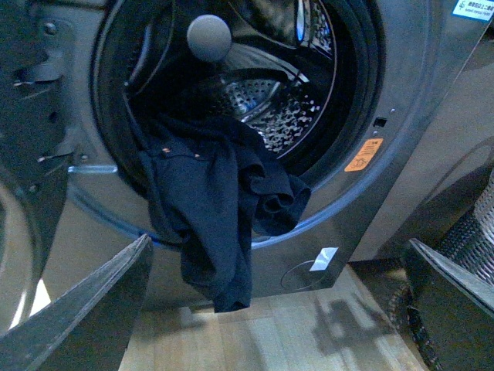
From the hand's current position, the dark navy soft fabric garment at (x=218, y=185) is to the left.
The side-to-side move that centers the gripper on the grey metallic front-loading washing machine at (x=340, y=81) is 5 inches to the right.
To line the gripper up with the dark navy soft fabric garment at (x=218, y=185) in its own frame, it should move 2 inches to the left and 5 inches down.
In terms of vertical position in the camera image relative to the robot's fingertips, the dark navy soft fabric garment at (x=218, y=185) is further up.
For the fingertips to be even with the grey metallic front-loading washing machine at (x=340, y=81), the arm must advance 15 inches.
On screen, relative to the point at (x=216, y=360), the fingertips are higher.
